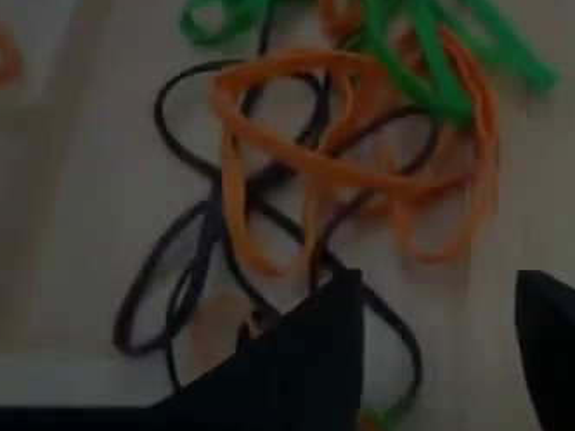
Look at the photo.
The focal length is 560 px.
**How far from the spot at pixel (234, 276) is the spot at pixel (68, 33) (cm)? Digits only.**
11.1

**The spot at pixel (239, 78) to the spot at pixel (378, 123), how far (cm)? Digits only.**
4.6

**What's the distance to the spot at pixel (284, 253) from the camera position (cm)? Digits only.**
16.0

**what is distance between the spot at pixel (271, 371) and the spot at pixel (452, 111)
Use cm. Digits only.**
11.7

